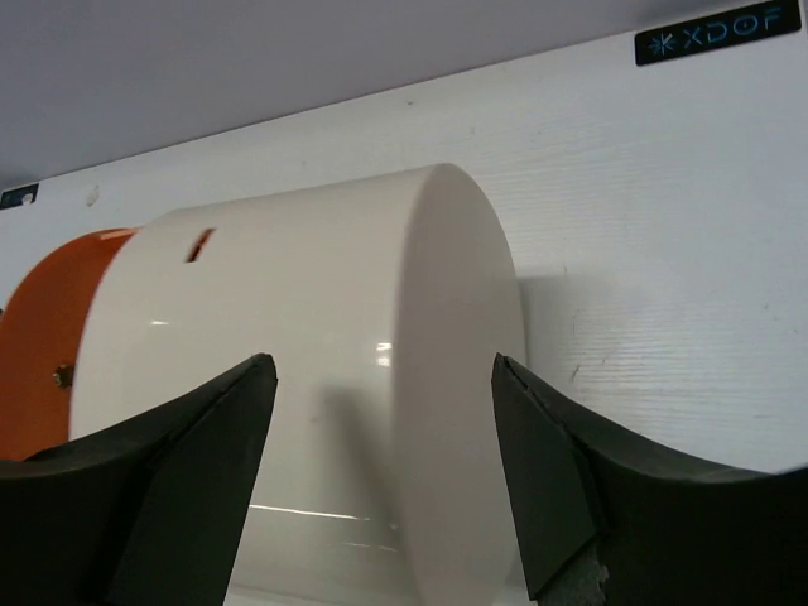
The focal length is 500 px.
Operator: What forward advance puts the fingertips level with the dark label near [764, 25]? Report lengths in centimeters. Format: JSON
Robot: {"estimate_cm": 31.6}
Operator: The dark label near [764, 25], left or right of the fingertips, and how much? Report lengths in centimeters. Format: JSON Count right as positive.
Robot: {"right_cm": 27.3}
